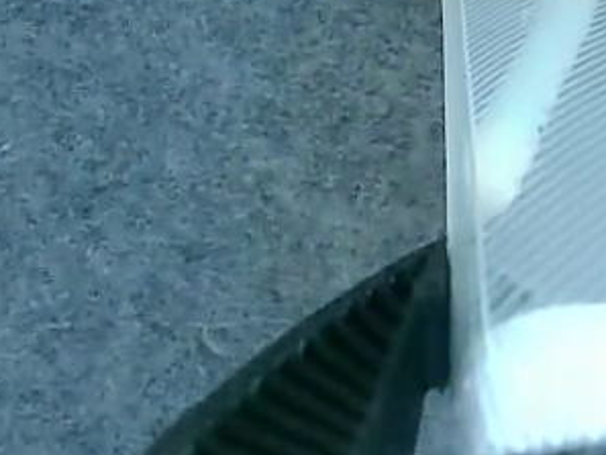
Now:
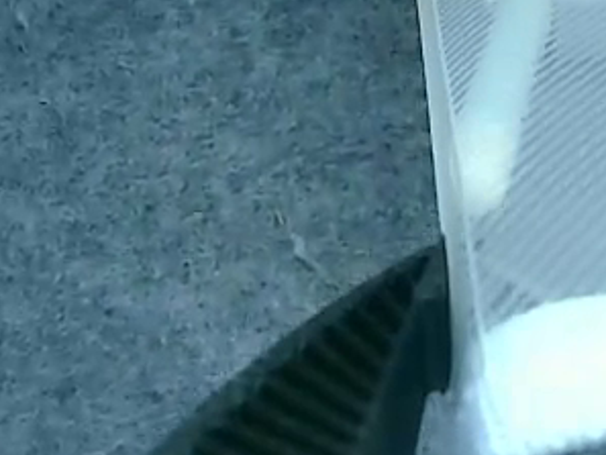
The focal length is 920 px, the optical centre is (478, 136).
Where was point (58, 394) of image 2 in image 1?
[185, 253]
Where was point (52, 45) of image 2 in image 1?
out of view
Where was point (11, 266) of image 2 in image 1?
[192, 114]
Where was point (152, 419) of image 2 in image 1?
[263, 315]
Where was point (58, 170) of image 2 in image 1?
[274, 45]
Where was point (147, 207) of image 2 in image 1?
[343, 117]
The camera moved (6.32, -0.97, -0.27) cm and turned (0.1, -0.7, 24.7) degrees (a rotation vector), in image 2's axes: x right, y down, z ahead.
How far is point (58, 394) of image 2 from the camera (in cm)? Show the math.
Same point in image 1: (185, 253)
Lens distortion: small
Corrected for the turn = (185, 253) rotated by (-0.1, 0.7, -24.7) degrees = (273, 363)
Shift in x = 273 - 58 = 215 px
Pixels from centre = 273 - 478 = -205 px
Depth = (focal length * move right - pixels from centre * move ahead) / shift = (920 * 6.32 - (-205) * (-0.27)) / 215 = (5814.4 - 55.35) / 215 = 5759.05 / 215 = 26.8 cm
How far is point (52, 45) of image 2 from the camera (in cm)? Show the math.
Same point in image 1: out of view, so can't triangulate
Depth by eye: about 28.3 cm
